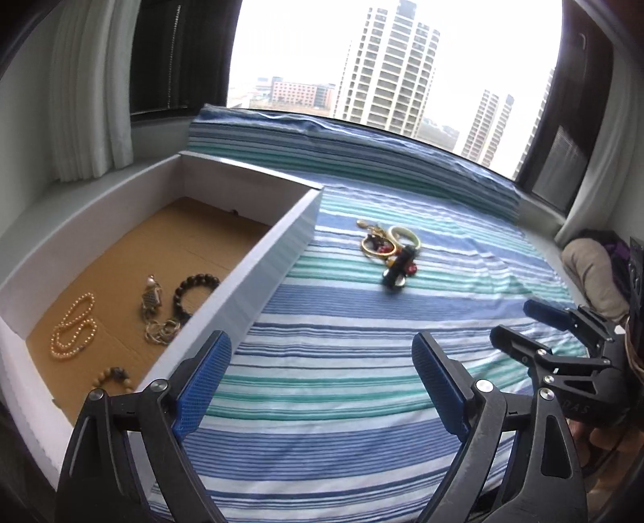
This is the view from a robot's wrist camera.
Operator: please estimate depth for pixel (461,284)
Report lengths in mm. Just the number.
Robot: 432
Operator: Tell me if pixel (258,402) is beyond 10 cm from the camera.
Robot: yes
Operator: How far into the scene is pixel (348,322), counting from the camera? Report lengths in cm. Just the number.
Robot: 32.6
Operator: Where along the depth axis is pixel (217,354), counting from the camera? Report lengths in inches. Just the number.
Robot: 3.8
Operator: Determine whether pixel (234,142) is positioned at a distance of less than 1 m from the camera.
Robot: yes
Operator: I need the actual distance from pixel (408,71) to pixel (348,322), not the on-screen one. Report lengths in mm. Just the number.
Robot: 845
